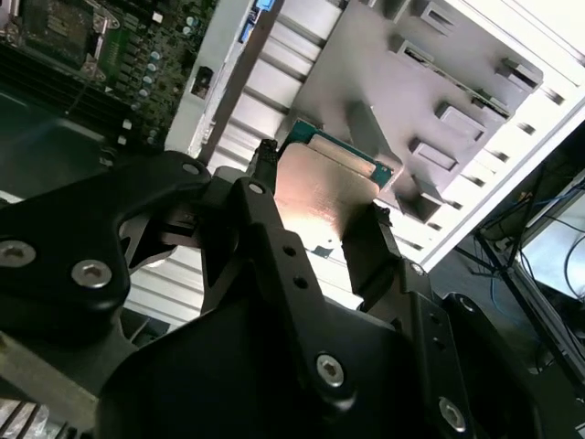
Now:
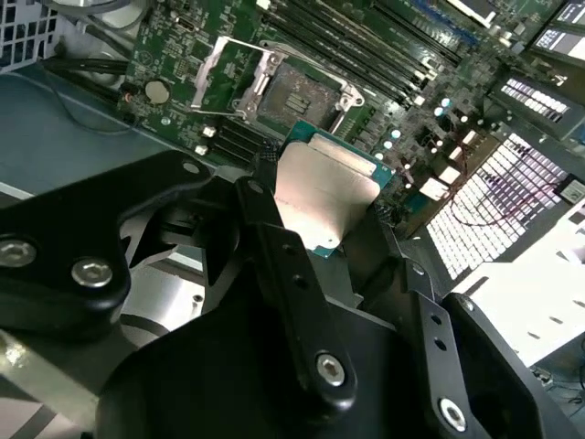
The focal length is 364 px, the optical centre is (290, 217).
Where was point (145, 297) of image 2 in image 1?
out of view
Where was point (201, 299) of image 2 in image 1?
hidden
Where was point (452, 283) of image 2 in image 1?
hidden
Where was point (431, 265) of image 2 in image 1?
hidden
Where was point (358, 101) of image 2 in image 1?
[115, 23]
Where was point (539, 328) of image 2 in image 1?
hidden
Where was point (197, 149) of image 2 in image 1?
out of view
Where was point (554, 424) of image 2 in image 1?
on the gripper
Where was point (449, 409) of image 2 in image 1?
on the gripper
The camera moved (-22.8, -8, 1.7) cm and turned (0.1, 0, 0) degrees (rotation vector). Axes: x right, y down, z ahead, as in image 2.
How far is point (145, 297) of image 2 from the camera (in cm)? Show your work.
Same point in image 1: out of view, so can't triangulate
Depth by eye ≈ 39.6 cm
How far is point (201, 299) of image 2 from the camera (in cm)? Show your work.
Same point in image 1: hidden, so can't triangulate
Depth by eye ≈ 46.0 cm
